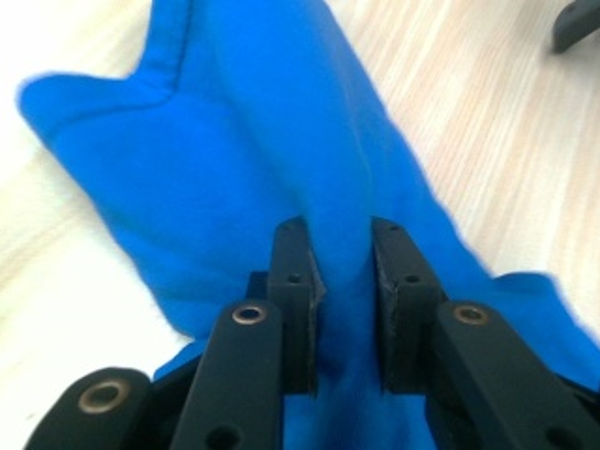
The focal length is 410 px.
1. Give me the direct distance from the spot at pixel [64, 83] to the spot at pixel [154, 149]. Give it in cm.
3.8
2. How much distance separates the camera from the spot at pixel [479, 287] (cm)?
13.4
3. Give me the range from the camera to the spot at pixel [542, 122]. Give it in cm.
18.8
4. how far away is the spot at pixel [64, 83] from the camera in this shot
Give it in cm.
13.6
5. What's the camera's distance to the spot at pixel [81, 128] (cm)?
13.0
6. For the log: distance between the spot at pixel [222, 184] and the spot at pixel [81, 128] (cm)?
4.9
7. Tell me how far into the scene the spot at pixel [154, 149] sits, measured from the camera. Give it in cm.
13.5
